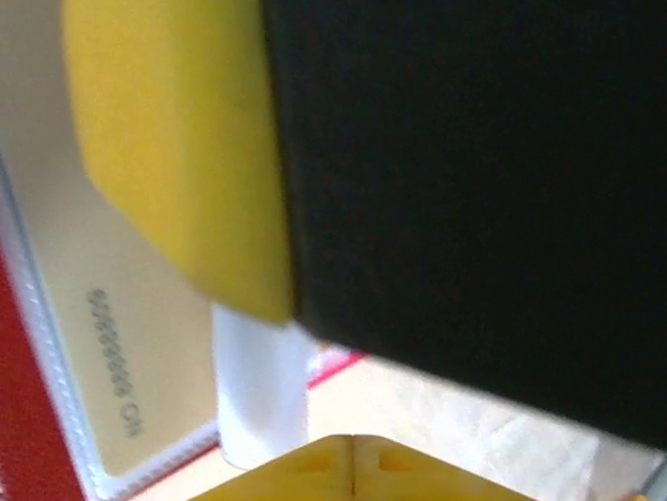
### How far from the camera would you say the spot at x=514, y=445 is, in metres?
Close to 0.198 m.

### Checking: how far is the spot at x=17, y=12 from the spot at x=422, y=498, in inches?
It comes to 3.5 in.

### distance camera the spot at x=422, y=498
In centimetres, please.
About 7.0 cm.

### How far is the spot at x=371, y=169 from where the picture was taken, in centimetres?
Around 2.3 cm.

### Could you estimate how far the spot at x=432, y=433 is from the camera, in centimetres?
It's roughly 16.4 cm from the lens.

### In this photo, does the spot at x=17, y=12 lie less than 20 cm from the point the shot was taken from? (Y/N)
Y

